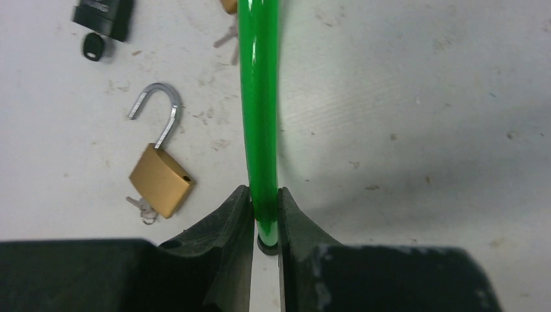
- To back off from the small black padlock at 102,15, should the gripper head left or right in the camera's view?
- Right
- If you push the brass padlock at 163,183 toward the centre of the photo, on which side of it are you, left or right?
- Left
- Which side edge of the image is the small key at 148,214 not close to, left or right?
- Right
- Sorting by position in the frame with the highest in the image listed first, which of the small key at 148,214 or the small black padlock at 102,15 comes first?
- The small black padlock
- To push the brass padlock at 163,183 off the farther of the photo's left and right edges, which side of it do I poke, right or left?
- Left
